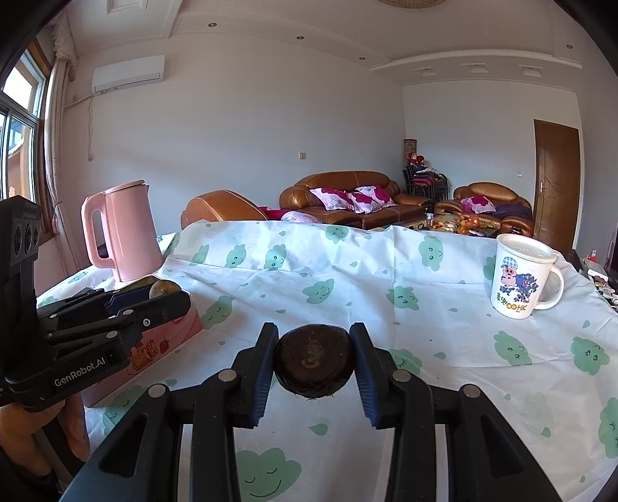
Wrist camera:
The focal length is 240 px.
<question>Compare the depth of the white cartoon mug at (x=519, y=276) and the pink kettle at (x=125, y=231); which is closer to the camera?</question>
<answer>the white cartoon mug</answer>
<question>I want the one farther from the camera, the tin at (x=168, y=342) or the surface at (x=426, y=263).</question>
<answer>the surface at (x=426, y=263)</answer>
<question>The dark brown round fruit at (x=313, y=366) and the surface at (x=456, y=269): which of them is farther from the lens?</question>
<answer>the surface at (x=456, y=269)</answer>
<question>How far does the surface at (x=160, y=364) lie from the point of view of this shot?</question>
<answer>209 mm</answer>
